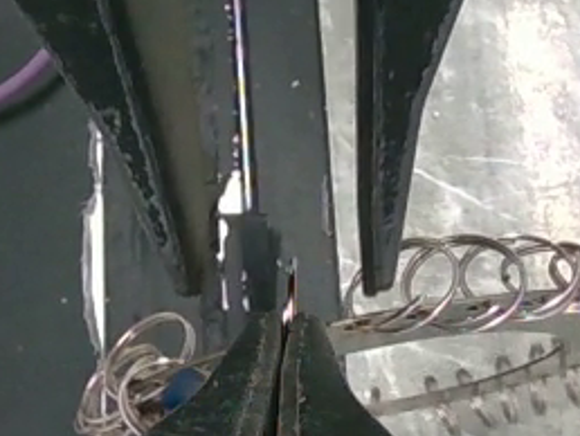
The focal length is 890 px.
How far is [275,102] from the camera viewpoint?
0.397m

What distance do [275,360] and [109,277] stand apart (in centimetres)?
27.1

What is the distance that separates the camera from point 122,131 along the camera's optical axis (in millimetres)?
127

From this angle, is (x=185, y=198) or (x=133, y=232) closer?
(x=185, y=198)

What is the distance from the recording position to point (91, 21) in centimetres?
11.4

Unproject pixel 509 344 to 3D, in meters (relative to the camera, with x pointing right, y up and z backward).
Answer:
(0.088, -0.051, -0.353)

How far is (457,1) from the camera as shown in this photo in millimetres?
113

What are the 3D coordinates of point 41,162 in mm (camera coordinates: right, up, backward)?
(-111, 25, -399)

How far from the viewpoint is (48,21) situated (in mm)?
115

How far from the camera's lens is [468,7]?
394 millimetres

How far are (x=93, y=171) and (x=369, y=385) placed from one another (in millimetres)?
153

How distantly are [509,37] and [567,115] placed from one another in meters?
0.044

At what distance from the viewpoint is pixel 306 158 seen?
0.388m

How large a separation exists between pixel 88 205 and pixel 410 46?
0.963ft

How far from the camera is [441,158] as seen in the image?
377 millimetres

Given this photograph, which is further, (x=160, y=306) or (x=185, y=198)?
(x=160, y=306)

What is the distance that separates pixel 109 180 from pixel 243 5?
0.338 feet

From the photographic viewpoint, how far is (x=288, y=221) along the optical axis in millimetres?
381

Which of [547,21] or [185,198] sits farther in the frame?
[547,21]

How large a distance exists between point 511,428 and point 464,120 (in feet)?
0.428

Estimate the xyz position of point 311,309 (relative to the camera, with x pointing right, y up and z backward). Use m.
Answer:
(0.009, -0.038, -0.370)
